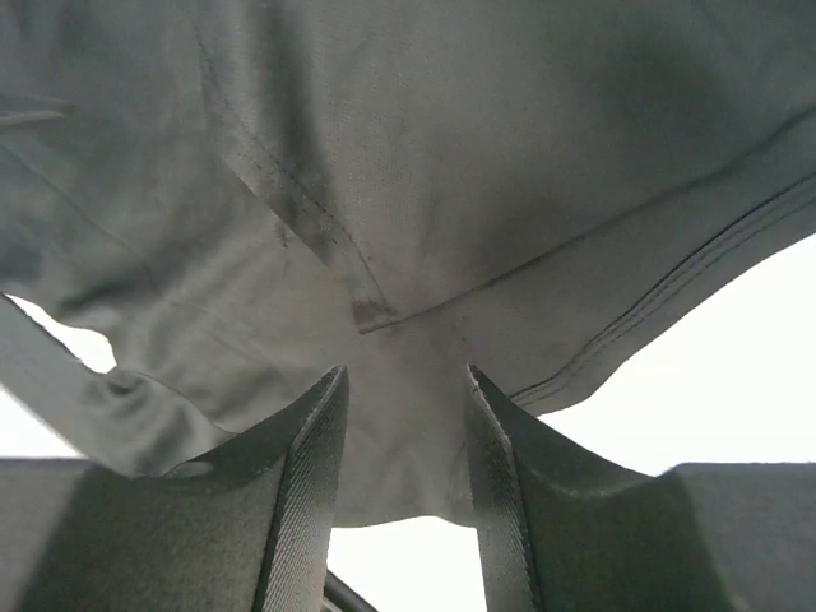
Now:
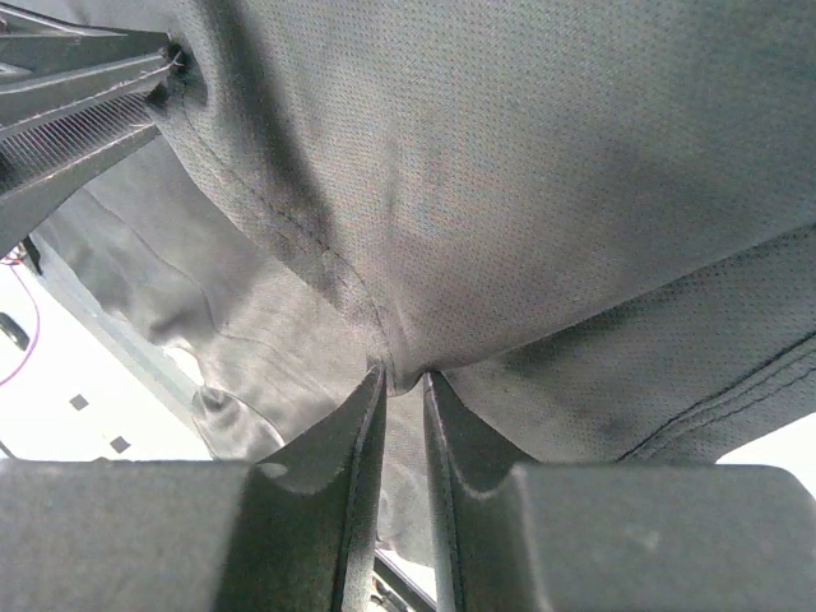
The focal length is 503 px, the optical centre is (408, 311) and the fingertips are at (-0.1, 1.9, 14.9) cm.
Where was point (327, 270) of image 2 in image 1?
[321, 230]
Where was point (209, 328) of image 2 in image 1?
[151, 295]
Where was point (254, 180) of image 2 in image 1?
[273, 146]
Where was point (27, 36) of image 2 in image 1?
out of view
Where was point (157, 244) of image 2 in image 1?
[96, 210]
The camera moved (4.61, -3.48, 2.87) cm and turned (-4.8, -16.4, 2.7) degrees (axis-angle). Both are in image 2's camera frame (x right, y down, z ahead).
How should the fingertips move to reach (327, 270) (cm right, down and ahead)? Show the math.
Match in image 1: (321, 230)
Lens distortion: small
Corrected for the turn = (321, 230) rotated by (4.8, 16.4, -2.7) degrees = (461, 188)
Shift in x = 461 − 327 = 134 px
Pixels from centre = 461 − 408 = 53 px
Depth = (focal length × move right − pixels from centre × move ahead) ÷ shift = (503 × 4.61 − 53 × 2.87) ÷ 134 = (2318.83 − 152.11) ÷ 134 = 2166.72 ÷ 134 = 16.2 cm
Right of the camera = (x − centre x) × depth ÷ focal length = (327 − 408) × 16.2 ÷ 503 = -2.6 cm
Down from the camera = (y − centre y) × depth ÷ focal length = (270 − 311) × 16.2 ÷ 503 = -1.3 cm
Offset = (right, down, depth) − fingertips = (-2.6, -1.3, 16.2) − (-0.1, 1.9, 14.9) = (-2.5, -3.2, 1.3) cm
Is that point where the fingertips would close? no
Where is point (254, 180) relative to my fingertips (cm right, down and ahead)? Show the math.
Match in image 1: (273, 146)
Lens distortion: small
Corrected for the turn = (273, 146) rotated by (4.8, 16.4, -2.7) degrees = (410, 108)
Shift in x = 410 − 254 = 156 px
Pixels from centre = 410 − 408 = 2 px
Depth = (focal length × move right − pixels from centre × move ahead) ÷ shift = (503 × 4.61 − 2 × 2.87) ÷ 156 = (2318.83 − 5.74) ÷ 156 = 2313.09 ÷ 156 = 14.8 cm
Right of the camera = (x − centre x) × depth ÷ focal length = (254 − 408) × 14.8 ÷ 503 = -4.5 cm
Down from the camera = (y − centre y) × depth ÷ focal length = (180 − 311) × 14.8 ÷ 503 = -3.9 cm
Offset = (right, down, depth) − fingertips = (-4.5, -3.9, 14.8) − (-0.1, 1.9, 14.9) = (-4.4, -5.8, -0.1) cm
Is that point where the fingertips would close? no
